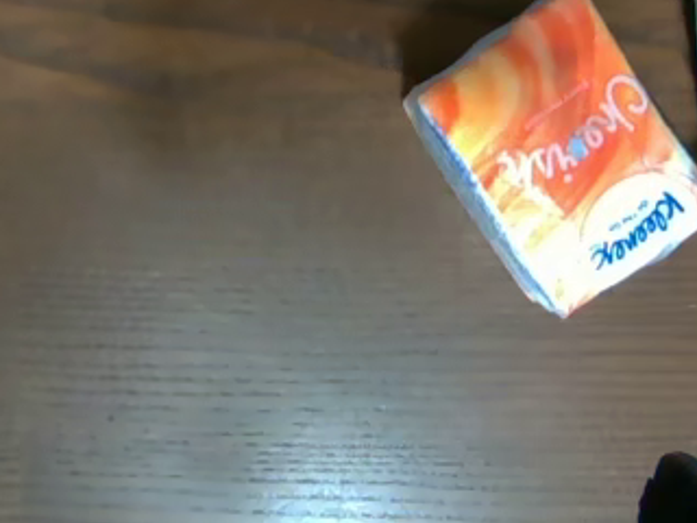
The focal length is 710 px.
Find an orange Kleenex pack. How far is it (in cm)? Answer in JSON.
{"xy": [587, 195], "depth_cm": 18.2}
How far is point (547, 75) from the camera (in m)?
0.178
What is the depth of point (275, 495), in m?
0.224
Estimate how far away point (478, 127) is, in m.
0.180
